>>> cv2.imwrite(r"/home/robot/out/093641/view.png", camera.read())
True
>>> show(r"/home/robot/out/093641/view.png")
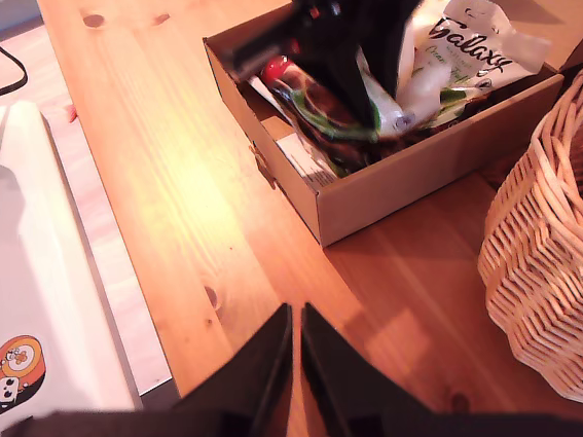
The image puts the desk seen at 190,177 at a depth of 16.1 inches.
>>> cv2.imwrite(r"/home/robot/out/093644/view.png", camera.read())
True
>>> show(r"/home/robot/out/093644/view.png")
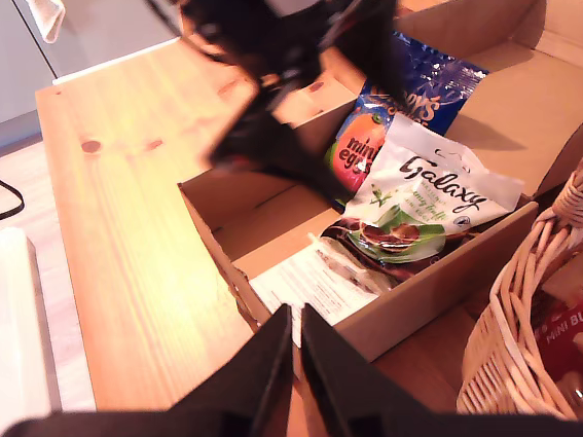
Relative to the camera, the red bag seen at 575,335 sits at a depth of 9.4 inches.
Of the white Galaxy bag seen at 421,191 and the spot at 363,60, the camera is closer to the spot at 363,60.
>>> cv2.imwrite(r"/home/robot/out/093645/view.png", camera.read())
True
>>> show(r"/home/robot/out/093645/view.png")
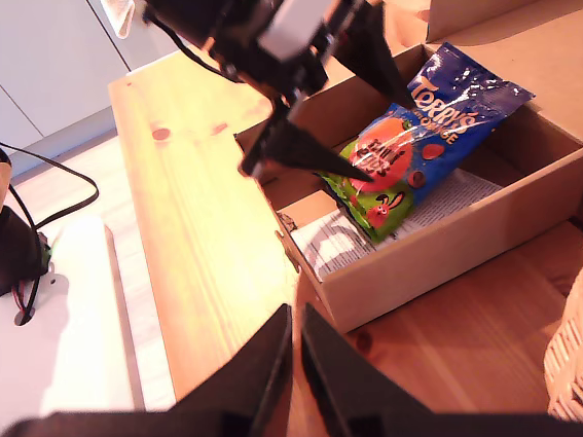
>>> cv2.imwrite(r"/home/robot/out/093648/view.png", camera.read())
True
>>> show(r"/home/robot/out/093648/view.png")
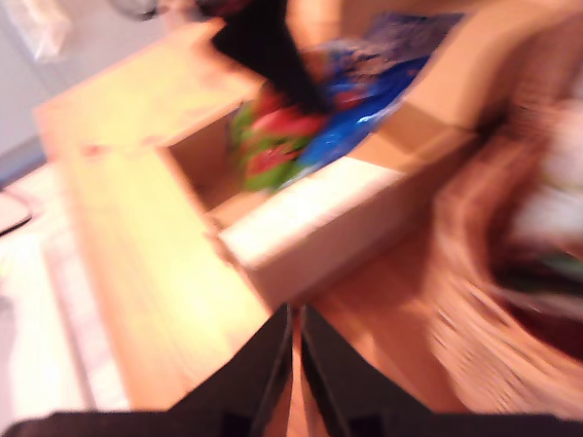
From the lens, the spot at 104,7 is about 77.7 inches away.
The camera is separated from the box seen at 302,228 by 13.4 inches.
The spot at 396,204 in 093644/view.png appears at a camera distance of 14.8 inches.
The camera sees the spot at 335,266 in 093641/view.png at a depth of 13.5 inches.
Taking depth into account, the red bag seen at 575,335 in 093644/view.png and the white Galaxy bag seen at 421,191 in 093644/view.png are 6.3 inches apart.
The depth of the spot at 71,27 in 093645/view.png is 75.2 inches.
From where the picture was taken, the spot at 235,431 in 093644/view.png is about 2.4 inches away.
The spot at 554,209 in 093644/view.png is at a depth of 9.6 inches.
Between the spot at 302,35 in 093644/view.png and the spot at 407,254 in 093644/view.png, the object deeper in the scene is the spot at 407,254 in 093644/view.png.
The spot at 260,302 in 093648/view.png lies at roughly 15.4 inches from the camera.
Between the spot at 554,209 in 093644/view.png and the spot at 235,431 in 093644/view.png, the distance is 9.3 inches.
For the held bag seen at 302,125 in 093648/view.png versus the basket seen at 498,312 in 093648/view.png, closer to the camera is the basket.
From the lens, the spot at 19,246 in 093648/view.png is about 19.9 inches away.
